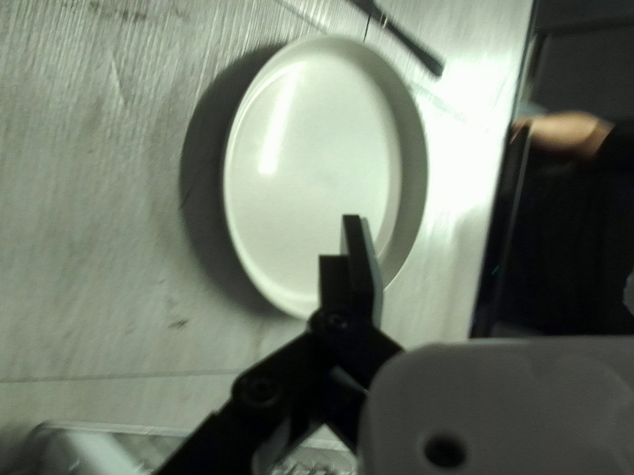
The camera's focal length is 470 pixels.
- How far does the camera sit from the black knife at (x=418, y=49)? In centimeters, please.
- It's 54.1 centimeters away.
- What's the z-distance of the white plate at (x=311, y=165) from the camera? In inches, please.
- 17.4 inches or so.
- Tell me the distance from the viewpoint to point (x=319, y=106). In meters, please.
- It's roughly 0.437 meters from the lens.
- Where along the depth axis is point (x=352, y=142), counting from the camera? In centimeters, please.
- Looks like 47.5 centimeters.
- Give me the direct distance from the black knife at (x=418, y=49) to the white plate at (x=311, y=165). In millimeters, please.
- roughly 213 millimeters
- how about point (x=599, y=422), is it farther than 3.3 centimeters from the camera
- yes
